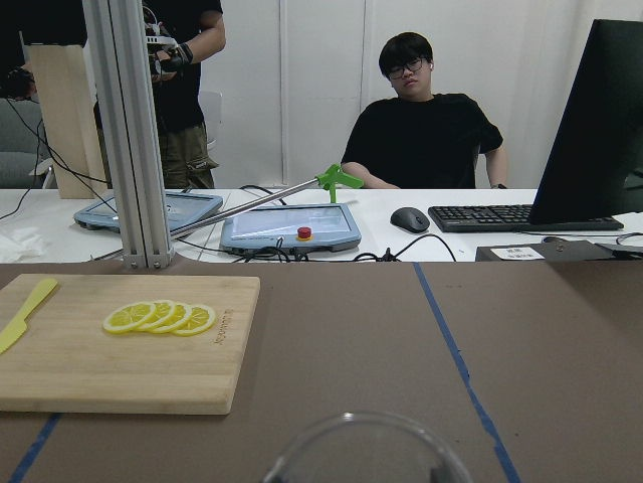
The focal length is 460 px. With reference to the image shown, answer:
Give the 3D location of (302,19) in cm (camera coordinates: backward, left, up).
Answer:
(-232.9, 9.9, 110.4)

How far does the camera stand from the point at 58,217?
116.1cm

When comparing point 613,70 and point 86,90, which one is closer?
point 613,70

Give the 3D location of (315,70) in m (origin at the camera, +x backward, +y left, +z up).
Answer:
(-2.431, 0.035, 0.883)

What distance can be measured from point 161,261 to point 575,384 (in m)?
0.544

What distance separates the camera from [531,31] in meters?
2.412

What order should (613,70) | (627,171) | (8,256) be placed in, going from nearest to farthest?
(613,70) < (627,171) < (8,256)

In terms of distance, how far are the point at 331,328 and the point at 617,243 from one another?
81.9cm

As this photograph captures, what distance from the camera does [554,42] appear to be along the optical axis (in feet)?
7.003

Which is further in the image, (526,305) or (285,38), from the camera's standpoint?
(285,38)

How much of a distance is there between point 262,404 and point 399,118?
1.543 m

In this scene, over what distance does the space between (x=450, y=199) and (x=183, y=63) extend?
35.83 inches

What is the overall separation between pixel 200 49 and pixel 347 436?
56.94 inches

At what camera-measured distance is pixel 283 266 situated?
0.705m

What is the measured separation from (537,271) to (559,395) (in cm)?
27.8

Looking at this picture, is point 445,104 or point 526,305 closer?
point 526,305

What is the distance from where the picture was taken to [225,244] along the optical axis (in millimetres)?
961

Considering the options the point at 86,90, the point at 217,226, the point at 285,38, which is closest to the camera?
the point at 217,226

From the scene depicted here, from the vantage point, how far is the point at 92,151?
50.67 inches

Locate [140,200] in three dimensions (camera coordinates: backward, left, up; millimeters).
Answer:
(-638, 251, 54)

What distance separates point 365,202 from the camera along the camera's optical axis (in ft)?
4.222

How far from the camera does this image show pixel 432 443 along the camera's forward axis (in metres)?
0.404

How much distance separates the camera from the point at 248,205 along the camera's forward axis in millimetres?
1067
